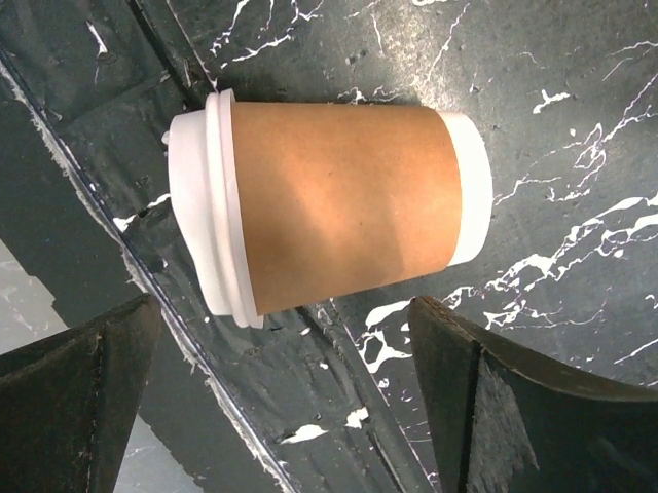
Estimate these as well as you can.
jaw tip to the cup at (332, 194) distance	1.6 inches
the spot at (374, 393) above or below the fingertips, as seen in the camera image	below
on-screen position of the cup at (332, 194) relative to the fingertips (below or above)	above
